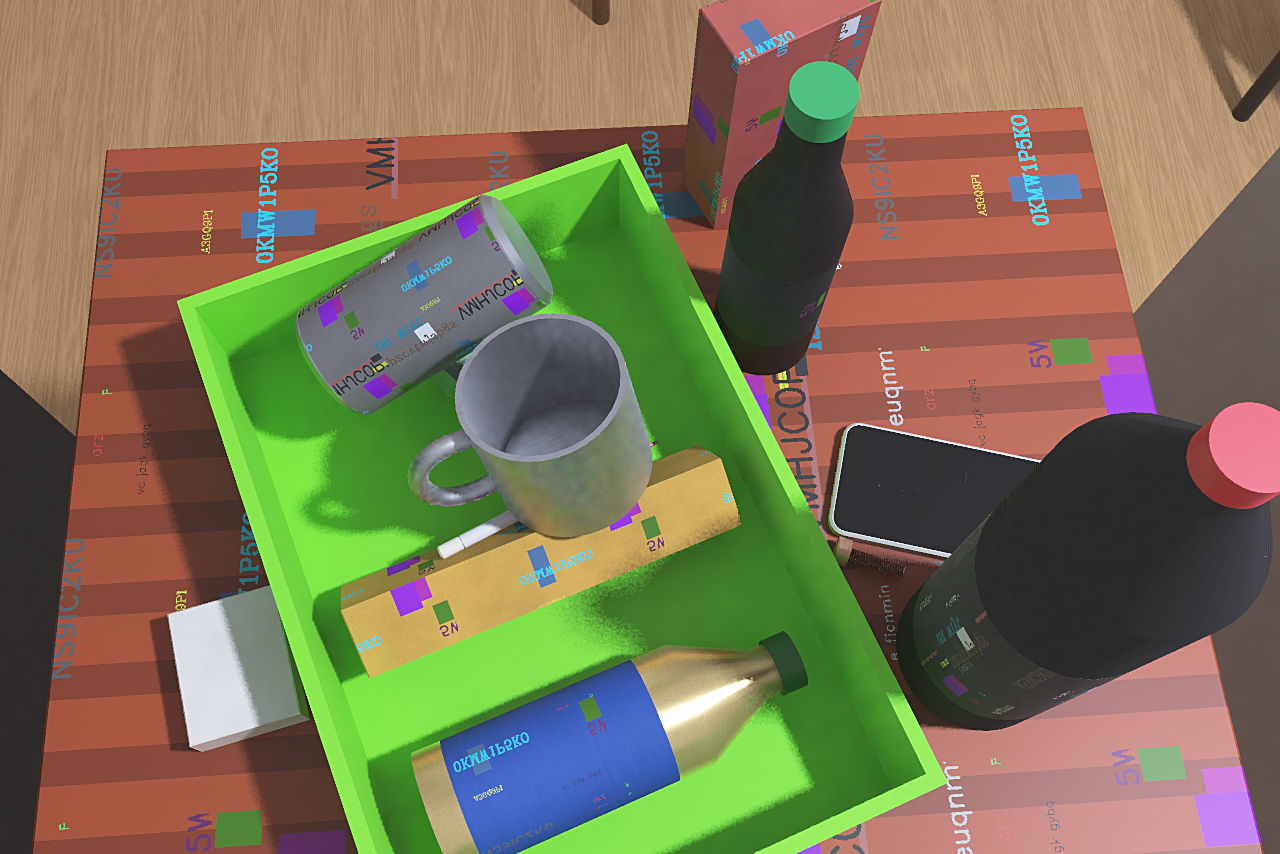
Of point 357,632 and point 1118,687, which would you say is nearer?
point 357,632

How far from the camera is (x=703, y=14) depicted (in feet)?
2.04

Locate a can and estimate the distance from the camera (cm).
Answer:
[422, 306], 60.8 cm

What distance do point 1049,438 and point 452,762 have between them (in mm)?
386

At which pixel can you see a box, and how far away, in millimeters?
(235, 669), 631 millimeters

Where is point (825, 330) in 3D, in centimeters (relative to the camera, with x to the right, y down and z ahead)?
(11.2, -5.8, 73.6)

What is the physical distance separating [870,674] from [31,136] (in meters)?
1.70

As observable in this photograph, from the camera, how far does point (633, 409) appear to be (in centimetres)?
58.4

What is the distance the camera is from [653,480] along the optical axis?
2.110 ft

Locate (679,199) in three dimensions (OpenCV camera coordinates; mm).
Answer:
(25, -143, 768)

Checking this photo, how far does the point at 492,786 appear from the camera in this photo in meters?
0.57

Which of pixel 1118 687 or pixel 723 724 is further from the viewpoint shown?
pixel 1118 687

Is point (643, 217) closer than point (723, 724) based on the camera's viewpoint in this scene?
No

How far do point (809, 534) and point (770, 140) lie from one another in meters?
0.23

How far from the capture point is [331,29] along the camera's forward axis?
6.301 ft

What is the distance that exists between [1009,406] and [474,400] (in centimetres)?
32.3

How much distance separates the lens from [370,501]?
68.6cm

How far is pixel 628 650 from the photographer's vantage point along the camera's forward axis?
0.66 meters

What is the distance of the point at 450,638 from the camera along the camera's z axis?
62.4 cm
